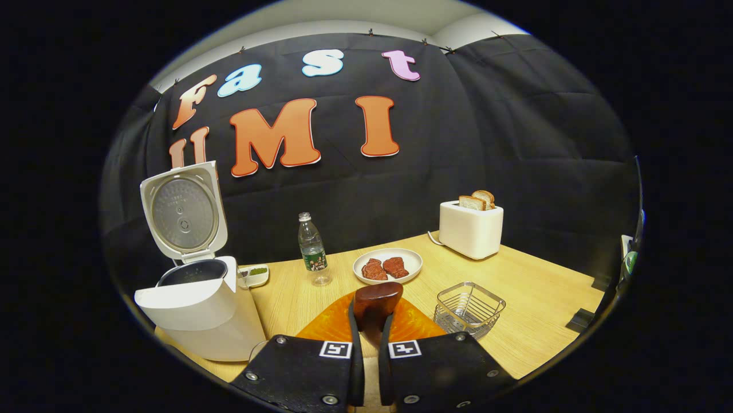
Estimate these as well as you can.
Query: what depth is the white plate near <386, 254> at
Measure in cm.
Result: Around 58.4 cm.
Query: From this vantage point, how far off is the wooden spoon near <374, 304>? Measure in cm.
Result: The camera is 7.9 cm from the wooden spoon near <374, 304>.
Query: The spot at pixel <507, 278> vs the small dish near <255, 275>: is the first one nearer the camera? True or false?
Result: true
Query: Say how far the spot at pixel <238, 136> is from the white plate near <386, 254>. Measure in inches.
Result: They're about 29.4 in apart.
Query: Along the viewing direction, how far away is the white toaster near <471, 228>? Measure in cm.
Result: 45.0 cm, roughly.
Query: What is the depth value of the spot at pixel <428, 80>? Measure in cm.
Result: Estimated at 65.8 cm.
